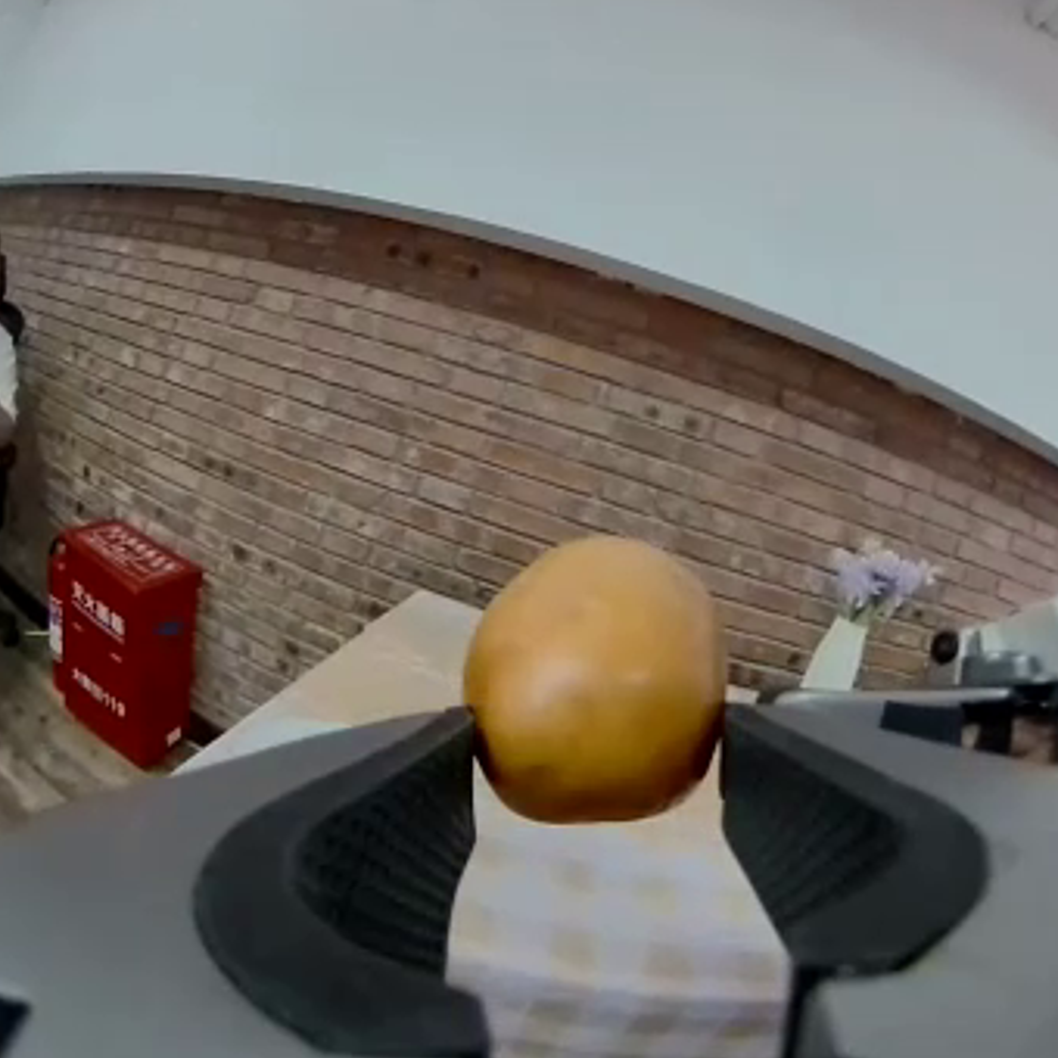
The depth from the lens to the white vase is 646 mm.
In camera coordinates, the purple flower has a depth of 625 mm.
